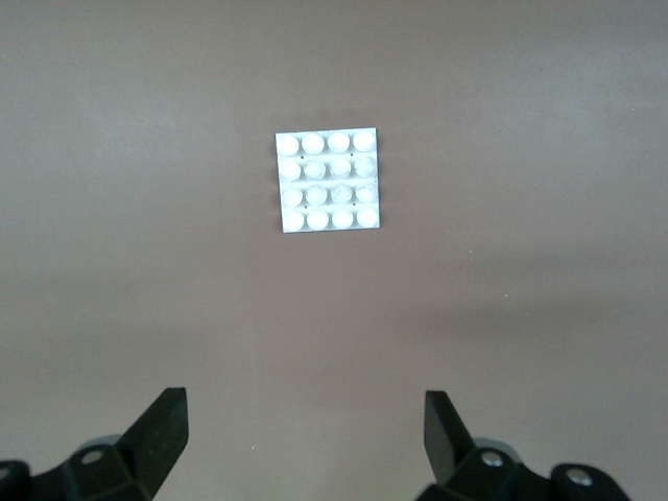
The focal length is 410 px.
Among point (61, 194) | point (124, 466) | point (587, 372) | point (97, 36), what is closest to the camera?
point (124, 466)

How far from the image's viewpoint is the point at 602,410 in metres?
0.58

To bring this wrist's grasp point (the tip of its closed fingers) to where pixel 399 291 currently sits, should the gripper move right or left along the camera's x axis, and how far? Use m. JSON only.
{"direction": "right", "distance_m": 0.096}

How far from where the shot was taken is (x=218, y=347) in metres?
0.57

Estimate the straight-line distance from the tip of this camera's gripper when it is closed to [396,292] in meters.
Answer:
0.40

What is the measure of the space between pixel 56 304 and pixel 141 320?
0.12 metres

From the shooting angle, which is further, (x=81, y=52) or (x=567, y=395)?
(x=567, y=395)

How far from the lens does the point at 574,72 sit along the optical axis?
498mm

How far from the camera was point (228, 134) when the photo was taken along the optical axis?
518 millimetres

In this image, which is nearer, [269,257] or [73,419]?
[269,257]

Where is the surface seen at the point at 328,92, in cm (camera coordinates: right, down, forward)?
(-1.1, -20.1, 50.8)

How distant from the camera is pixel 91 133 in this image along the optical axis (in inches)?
20.44

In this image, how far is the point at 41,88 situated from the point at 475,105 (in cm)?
55.2

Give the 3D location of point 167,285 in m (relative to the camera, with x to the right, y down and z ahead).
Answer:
(-0.233, 0.046, 0.555)

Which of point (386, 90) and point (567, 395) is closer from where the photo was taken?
point (386, 90)

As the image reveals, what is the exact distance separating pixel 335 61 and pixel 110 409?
58.2 cm

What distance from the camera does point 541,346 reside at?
56.3cm

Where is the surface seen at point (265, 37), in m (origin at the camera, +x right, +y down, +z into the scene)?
(-0.088, -0.266, 0.496)

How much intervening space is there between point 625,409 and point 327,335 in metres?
0.45

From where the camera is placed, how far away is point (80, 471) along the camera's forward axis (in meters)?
0.10

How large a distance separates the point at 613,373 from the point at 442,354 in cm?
24.6

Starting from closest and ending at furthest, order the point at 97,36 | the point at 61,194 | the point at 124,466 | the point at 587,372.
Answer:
the point at 124,466 → the point at 97,36 → the point at 61,194 → the point at 587,372

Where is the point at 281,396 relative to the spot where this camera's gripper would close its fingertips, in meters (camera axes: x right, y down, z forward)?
(-0.069, 0.148, 0.419)

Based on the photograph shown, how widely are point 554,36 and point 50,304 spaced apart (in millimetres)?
753

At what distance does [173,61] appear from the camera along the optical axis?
502 millimetres

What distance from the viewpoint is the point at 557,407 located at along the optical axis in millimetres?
579

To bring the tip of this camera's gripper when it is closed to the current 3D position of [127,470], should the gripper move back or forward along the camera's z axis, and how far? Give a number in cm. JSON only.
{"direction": "back", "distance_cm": 5.5}
